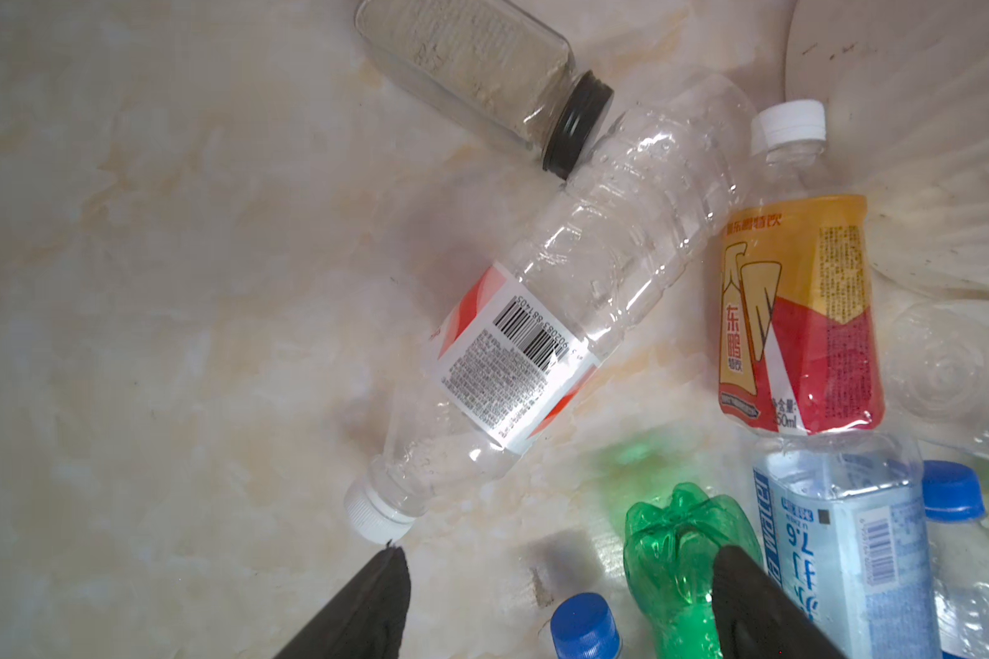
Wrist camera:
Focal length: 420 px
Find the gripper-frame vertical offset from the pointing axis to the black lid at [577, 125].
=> up by 8.4 cm
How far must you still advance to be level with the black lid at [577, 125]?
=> 13.3 cm
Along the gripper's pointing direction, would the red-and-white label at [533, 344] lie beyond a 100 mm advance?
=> no
